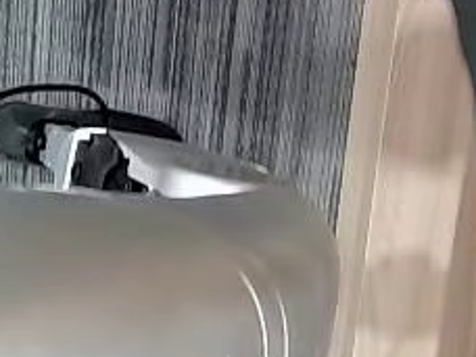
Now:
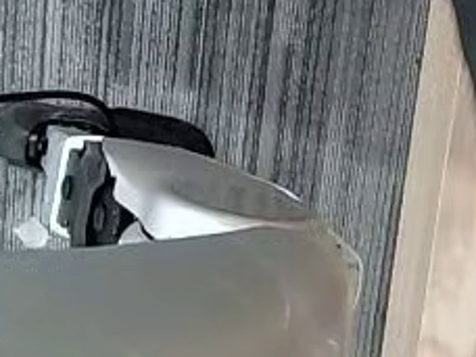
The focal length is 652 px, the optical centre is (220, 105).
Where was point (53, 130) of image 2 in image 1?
[50, 128]
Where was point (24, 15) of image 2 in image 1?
[15, 25]
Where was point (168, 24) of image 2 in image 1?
[144, 32]
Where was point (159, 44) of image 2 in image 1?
[136, 51]
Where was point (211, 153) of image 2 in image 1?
[183, 147]
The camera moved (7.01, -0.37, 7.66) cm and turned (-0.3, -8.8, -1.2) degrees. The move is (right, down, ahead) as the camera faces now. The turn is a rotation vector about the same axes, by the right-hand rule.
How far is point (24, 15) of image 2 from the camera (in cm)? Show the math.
In image 1: (15, 25)
Lens distortion: small
Without the rotation = (15, 25) rotated by (0.3, 8.8, 1.2) degrees = (122, 21)
Parallax in x = 122 − 24 = 98 px
Pixels from centre = 122 − 220 = -98 px
Depth = (focal length × move right − pixels from centre × move ahead) / parallax = (652 × 7.01 − (-98) × 7.66) / 98 = (4570.52 − (-750.68)) / 98 = 5321.2 / 98 = 54.3 cm
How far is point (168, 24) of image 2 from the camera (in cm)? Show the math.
In image 1: (144, 32)
Lens distortion: small
Without the rotation = (144, 32) rotated by (0.3, 8.8, 1.2) degrees = (246, 28)
Parallax in x = 246 − 168 = 78 px
Pixels from centre = 246 − 220 = 26 px
Depth = (focal length × move right − pixels from centre × move ahead) / parallax = (652 × 7.01 − 26 × 7.66) / 78 = (4570.52 − 199.16) / 78 = 4371.36 / 78 = 56.0 cm
